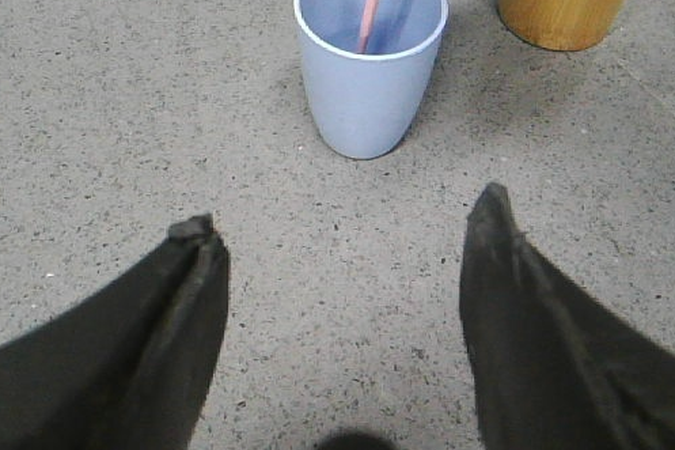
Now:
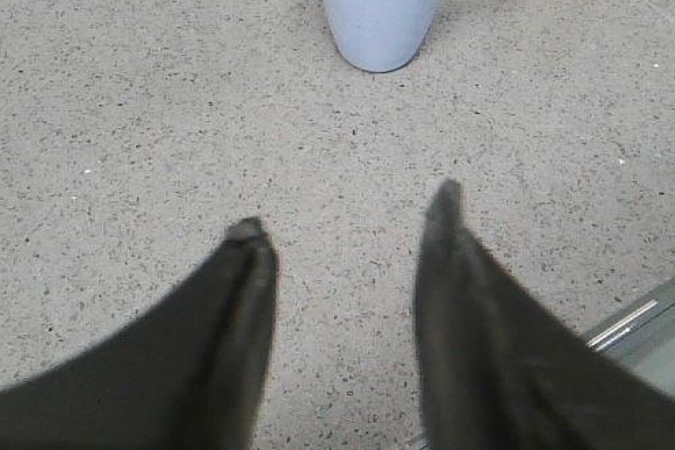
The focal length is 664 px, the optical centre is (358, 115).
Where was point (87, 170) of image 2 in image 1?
[49, 273]
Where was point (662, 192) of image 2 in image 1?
[658, 295]
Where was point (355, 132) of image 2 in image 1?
[337, 227]
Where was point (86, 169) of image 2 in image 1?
[48, 272]
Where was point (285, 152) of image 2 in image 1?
[263, 251]
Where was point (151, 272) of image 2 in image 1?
hidden
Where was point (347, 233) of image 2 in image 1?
[328, 345]
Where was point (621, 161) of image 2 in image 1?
[616, 259]
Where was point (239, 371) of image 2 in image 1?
on the gripper
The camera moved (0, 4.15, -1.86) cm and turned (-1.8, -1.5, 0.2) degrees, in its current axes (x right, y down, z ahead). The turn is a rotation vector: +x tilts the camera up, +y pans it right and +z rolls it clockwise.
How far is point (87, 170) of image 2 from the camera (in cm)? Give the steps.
In image 1: (49, 273)
Lens distortion: small
With the camera's turn undone = (49, 273) rotated by (1.8, 1.5, -0.2) degrees = (72, 250)
Parallax in y = 250 - 170 = 80 px
Pixels from centre = 250 - 115 = 135 px
Depth = (focal length * move down - pixels from centre * move ahead) / parallax = (664 * 4.15 - 135 * (-1.86)) / 80 = (2755.6 - (-251.1)) / 80 = 3006.7 / 80 = 37.6 cm
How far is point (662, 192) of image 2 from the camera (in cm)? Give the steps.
In image 1: (658, 295)
Lens distortion: small
With the camera's turn undone = (658, 295) rotated by (1.8, 1.5, -0.2) degrees = (677, 274)
Parallax in y = 274 - 192 = 82 px
Pixels from centre = 274 - 115 = 159 px
Depth = (focal length * move down - pixels from centre * move ahead) / parallax = (664 * 4.15 - 159 * (-1.86)) / 82 = (2755.6 - (-295.74)) / 82 = 3051.34 / 82 = 37.2 cm
